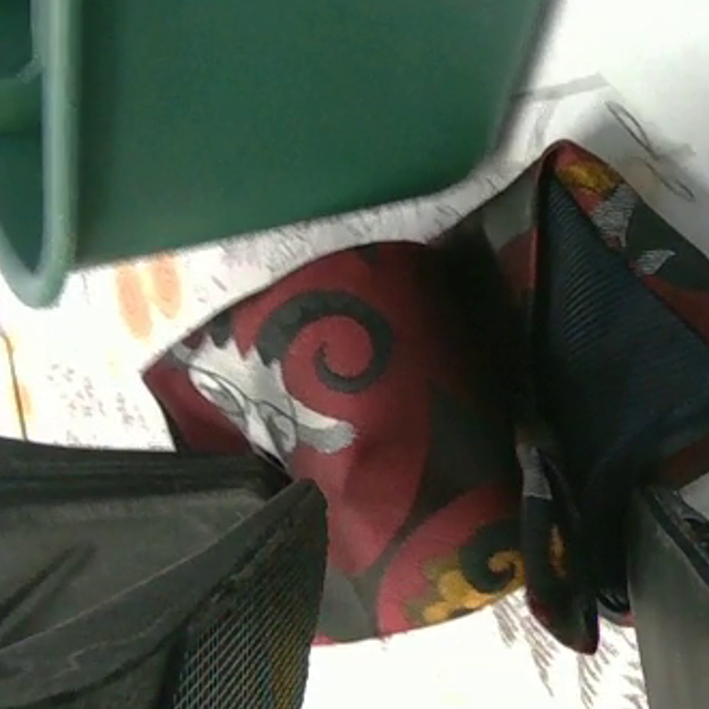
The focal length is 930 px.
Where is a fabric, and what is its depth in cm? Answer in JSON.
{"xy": [495, 373], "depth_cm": 15.7}
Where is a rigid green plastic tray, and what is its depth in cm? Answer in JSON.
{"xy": [210, 43], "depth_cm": 11.9}
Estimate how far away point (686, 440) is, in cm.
13.1
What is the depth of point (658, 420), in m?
0.131
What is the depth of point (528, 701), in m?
0.209
